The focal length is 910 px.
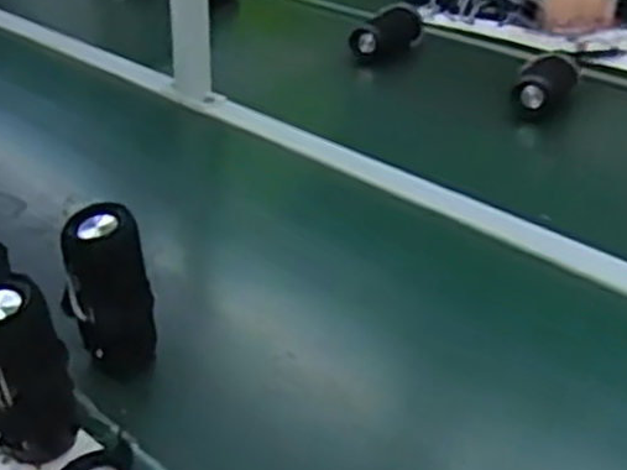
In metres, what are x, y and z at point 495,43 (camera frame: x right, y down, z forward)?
(0.325, -0.345, 1.695)

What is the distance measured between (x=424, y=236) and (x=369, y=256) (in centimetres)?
8.0

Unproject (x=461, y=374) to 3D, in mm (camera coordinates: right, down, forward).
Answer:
(181, 171, 1140)

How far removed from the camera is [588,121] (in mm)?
1399

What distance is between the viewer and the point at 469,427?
1.144 metres

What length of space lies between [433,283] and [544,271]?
0.130 m

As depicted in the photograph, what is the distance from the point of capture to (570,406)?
3.620 ft

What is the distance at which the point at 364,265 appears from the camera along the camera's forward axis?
1169 millimetres

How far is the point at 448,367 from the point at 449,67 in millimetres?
688

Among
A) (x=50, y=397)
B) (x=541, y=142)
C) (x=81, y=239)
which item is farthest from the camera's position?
(x=541, y=142)

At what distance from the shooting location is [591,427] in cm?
109.2

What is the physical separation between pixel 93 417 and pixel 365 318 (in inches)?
19.66

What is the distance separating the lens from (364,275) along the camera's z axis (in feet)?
3.829

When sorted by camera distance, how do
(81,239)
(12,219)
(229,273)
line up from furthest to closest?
(229,273), (12,219), (81,239)

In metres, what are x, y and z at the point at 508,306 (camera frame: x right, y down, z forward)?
(0.232, 0.086, 1.118)

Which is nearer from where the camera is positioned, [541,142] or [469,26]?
[541,142]

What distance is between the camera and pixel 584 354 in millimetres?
1098

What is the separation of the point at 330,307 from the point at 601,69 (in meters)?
0.594

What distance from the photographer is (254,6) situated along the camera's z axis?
201.8 centimetres

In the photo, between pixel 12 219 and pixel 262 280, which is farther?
pixel 262 280

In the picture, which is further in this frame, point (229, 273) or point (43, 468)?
point (229, 273)

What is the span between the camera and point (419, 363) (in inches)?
45.32

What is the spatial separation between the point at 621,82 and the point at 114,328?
0.943m
